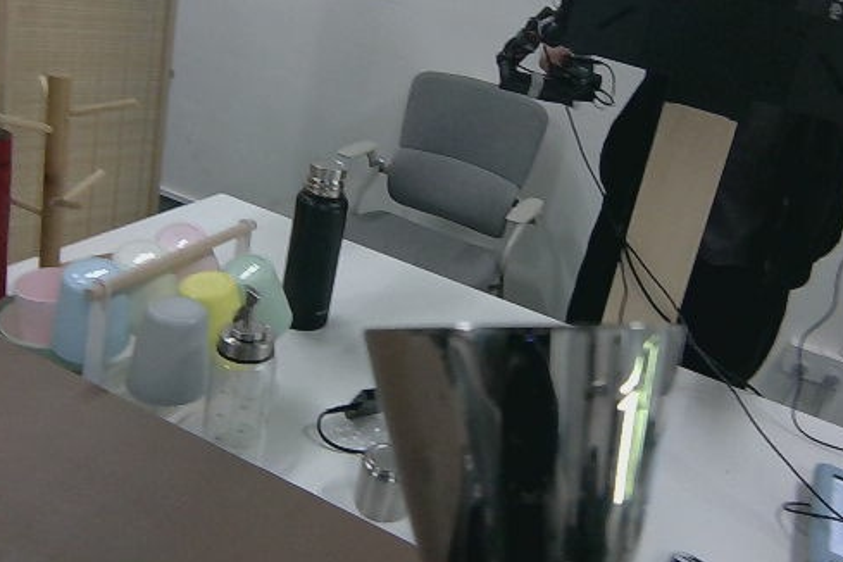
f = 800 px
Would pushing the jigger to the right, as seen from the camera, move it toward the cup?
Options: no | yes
no
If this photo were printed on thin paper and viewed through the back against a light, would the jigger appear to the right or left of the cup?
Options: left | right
left
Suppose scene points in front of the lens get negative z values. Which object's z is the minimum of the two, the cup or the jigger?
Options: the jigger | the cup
the cup
